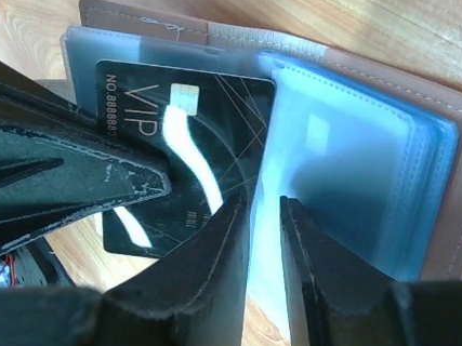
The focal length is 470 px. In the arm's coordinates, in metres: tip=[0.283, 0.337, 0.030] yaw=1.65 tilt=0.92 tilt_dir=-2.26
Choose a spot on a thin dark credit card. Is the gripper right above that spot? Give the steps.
Thin dark credit card: pixel (190, 110)
Spot straight below the gripper: (274, 198)
Gap right in the image: about -0.023 m
Gap up in the image: about 0.030 m
Image right, in the arm's axes = (cos(yaw), sin(yaw)) = (cos(1.65), sin(1.65)) = (-0.079, 0.997)
Image up, in the arm's axes = (-sin(yaw), cos(yaw)) = (-0.997, -0.079)
Move = gap right * image right + gap up * image up = -0.023 * (-0.079, 0.997) + 0.030 * (-0.997, -0.079) = (-0.028, -0.025) m
Target = tip + move = (0.283, 0.337) + (-0.028, -0.025) = (0.255, 0.312) m
Length of the move = sqrt((-0.028)^2 + (-0.025)^2) = 0.038 m
Lined up (within 0.02 m)? 0.038 >= 0.02, so no
